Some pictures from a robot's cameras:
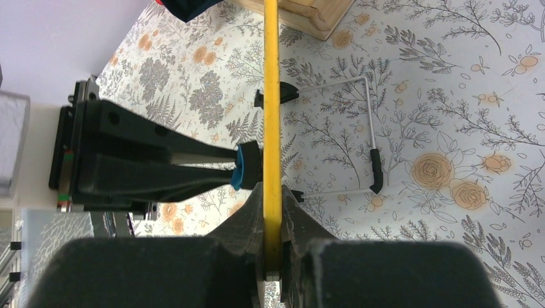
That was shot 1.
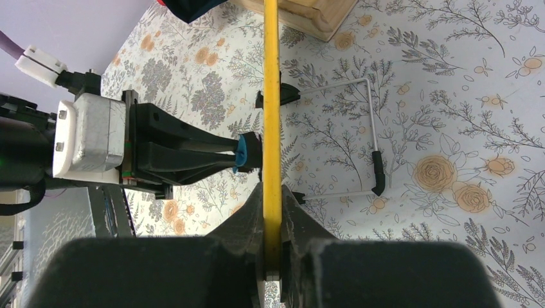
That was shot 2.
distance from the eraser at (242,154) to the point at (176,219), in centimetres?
28.5 cm
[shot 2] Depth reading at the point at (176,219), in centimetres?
Close to 49.7 cm.
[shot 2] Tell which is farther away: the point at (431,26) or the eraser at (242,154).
The point at (431,26) is the more distant one.
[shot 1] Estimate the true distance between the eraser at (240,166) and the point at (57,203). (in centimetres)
About 11.0 cm apart.
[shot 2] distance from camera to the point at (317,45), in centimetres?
Depth: 41.7 cm.
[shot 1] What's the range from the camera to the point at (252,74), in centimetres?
The camera is 47.9 cm from the point at (252,74).
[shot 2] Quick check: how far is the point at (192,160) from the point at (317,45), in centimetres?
About 27.3 cm, straight-line.
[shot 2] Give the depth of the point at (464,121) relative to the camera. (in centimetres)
The camera is 28.6 cm from the point at (464,121).
